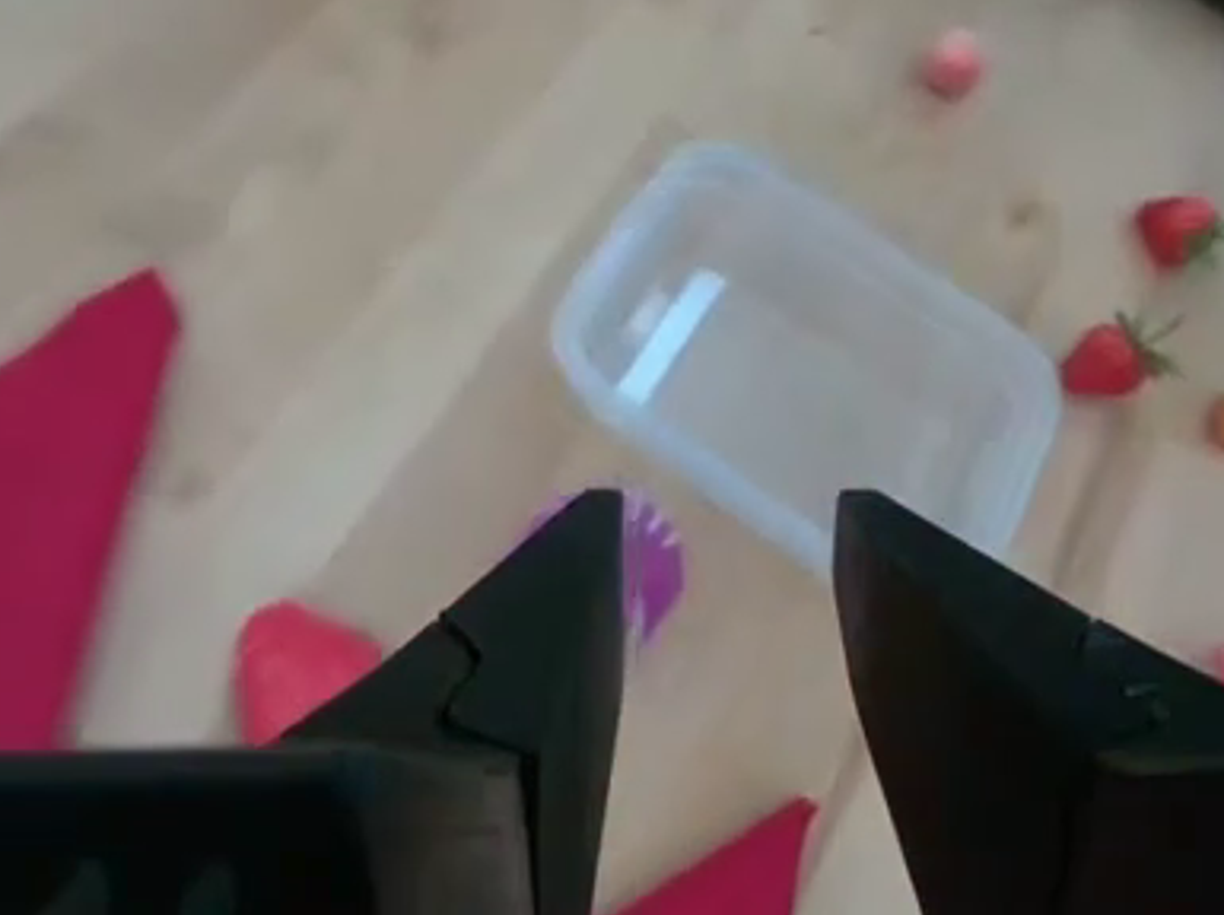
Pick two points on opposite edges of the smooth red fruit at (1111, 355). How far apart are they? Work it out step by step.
Physical size ≈ 4.2 cm
Opposite edges: (1066, 355), (1165, 355)
Size in the image = 1165 − 1066 = 99 px
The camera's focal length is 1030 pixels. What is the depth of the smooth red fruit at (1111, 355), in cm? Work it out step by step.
Distance = focal length × physical size ÷ size in the image = 1030 × 4.2 ÷ 99 = 43.7 cm
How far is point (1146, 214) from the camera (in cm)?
50.0
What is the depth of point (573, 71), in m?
0.448
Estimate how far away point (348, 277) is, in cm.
38.4
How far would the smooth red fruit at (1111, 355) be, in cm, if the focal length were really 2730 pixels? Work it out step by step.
Distance = focal length × physical size ÷ size in the image = 2730 × 4.2 ÷ 99 = 115.8 cm
